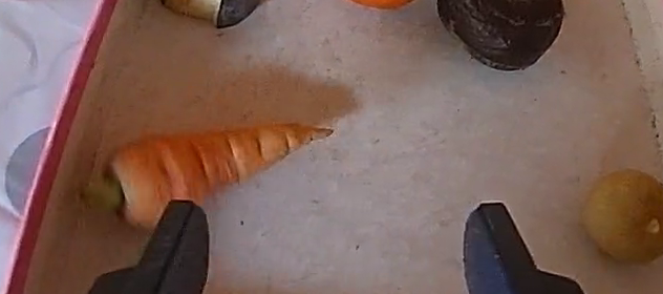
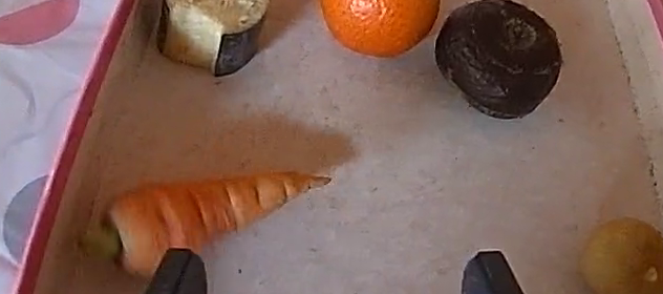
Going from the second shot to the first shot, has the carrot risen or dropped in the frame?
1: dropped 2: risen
2
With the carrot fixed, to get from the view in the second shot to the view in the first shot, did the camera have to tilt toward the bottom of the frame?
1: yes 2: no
1
